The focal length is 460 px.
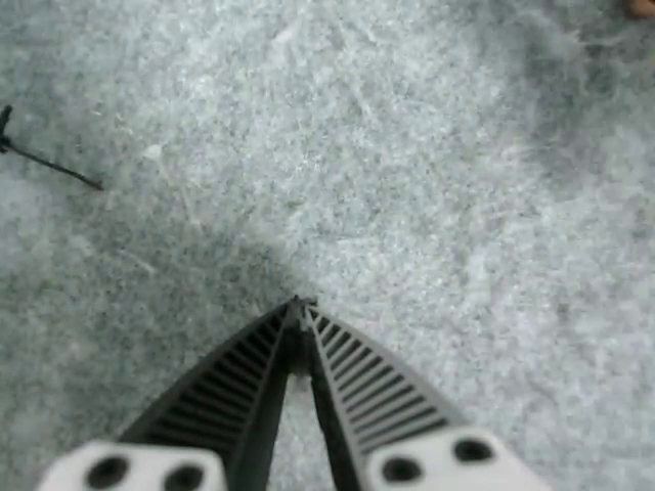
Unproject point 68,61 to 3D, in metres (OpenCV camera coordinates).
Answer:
(-0.077, -0.054, 0.137)

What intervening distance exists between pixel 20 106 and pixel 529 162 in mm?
149

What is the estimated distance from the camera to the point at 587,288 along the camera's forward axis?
5.10 inches

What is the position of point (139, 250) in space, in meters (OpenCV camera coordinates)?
(-0.054, 0.001, 0.133)

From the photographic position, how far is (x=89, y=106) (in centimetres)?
13.6

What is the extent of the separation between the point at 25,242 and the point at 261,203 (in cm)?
7.0

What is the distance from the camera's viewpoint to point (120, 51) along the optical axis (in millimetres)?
137

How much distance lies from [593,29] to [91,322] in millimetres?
167

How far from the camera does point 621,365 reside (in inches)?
5.06

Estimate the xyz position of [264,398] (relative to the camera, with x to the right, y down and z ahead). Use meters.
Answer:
(-0.013, 0.031, 0.095)

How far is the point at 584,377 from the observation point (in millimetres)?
128

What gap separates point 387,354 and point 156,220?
0.077 m

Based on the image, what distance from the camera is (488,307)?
0.130 m

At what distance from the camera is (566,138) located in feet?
0.433

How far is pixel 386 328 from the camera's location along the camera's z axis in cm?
13.0

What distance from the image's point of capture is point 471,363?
12.9 cm

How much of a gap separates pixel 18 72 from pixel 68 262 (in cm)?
5.9

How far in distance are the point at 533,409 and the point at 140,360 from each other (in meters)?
0.111
